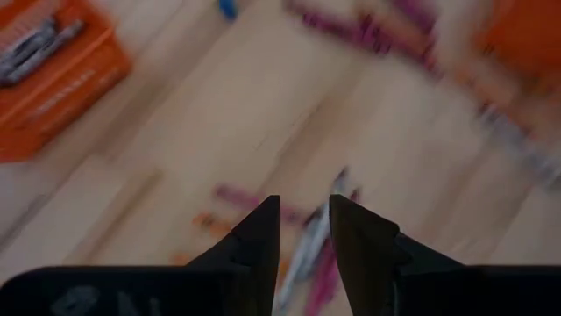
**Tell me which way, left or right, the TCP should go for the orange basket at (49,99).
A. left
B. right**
A.

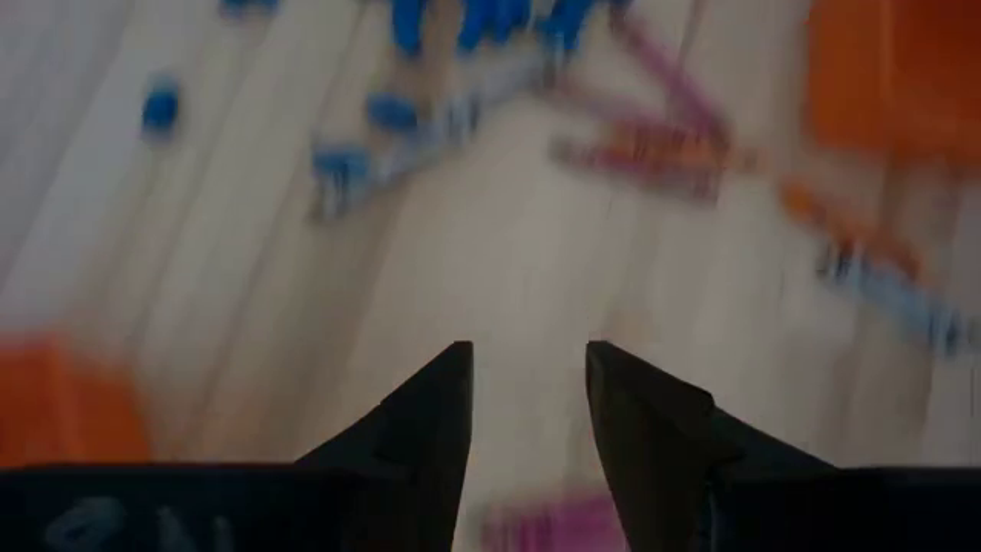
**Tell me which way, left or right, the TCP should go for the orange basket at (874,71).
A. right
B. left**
A.

